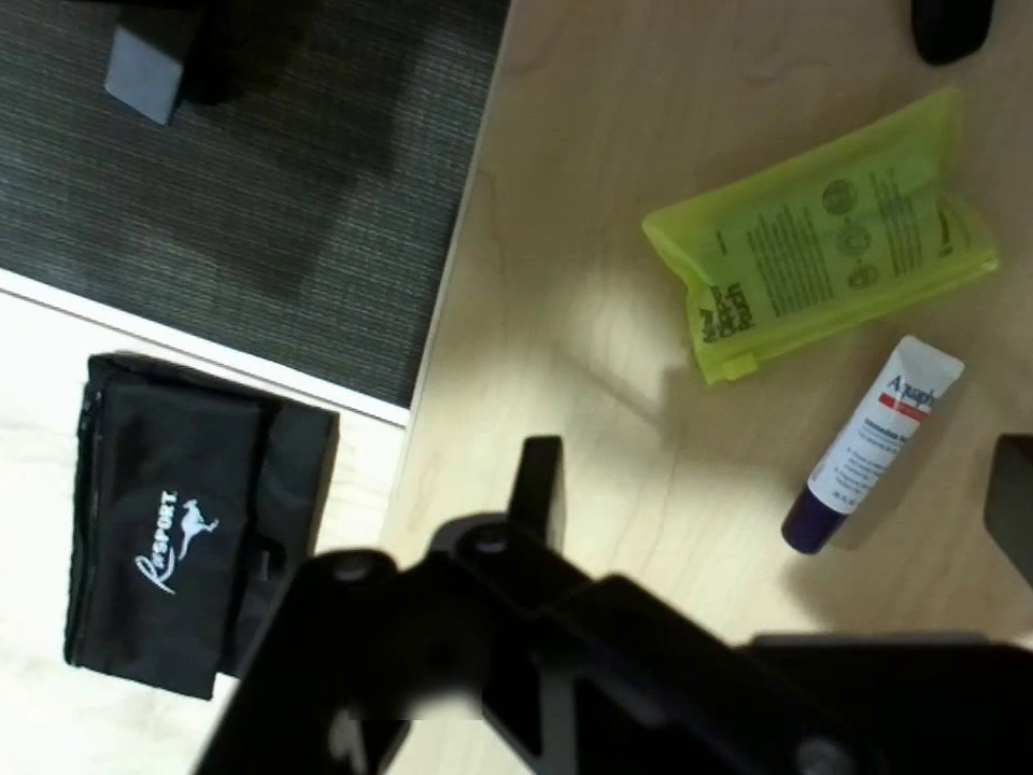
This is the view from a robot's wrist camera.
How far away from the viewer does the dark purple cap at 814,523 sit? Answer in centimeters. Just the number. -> 27.4
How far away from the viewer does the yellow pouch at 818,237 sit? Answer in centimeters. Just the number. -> 23.2
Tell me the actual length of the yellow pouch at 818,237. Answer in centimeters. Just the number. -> 8.3
